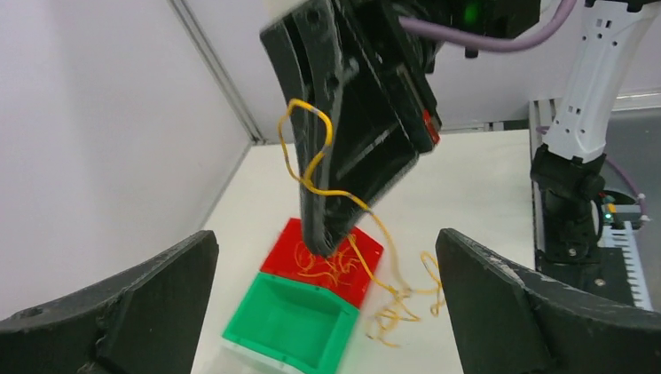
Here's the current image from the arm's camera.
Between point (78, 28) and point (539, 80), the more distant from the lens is point (539, 80).
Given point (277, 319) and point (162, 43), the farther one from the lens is point (162, 43).
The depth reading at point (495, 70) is 809 mm.
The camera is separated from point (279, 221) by 843 mm.
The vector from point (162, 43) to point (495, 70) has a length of 732 mm.
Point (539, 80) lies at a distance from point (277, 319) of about 712 mm.
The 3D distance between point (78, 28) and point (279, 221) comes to 523 mm.
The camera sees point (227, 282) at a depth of 772 mm.
